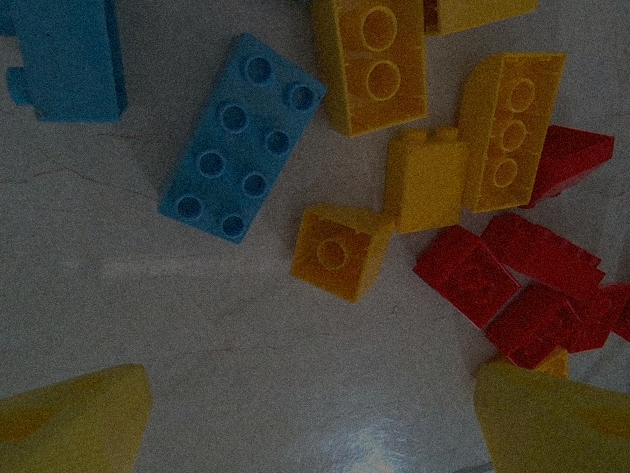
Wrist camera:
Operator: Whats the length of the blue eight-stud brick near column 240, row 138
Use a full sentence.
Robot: The longest side of the blue eight-stud brick near column 240, row 138 is approximately 0.062 metres.
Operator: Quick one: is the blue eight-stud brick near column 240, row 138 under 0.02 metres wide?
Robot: no
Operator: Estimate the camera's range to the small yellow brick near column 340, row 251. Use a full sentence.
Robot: In this image, the depth of the small yellow brick near column 340, row 251 is roughly 0.161 metres.
